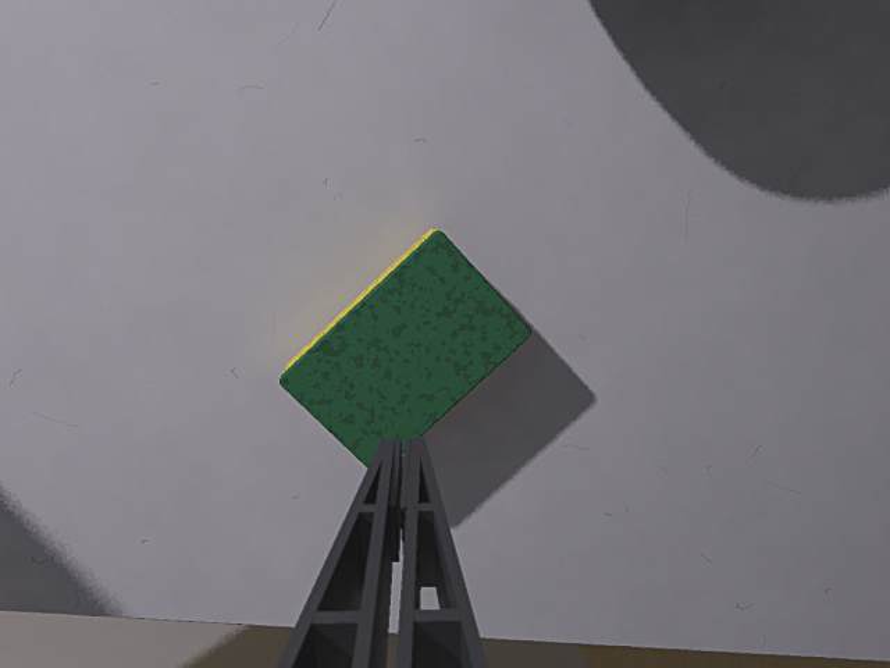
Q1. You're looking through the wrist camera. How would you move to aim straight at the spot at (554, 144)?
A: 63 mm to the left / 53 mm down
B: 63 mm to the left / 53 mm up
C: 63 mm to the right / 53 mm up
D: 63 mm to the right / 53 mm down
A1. C

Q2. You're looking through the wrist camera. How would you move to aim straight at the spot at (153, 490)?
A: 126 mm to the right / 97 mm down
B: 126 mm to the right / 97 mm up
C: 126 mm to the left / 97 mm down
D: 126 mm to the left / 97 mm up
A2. C

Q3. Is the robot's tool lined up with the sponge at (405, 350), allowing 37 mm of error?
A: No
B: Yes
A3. B

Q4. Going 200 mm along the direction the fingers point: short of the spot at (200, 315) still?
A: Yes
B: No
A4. B

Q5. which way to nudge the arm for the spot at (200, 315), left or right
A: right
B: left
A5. B

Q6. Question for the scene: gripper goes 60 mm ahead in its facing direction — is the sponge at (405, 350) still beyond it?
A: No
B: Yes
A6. B

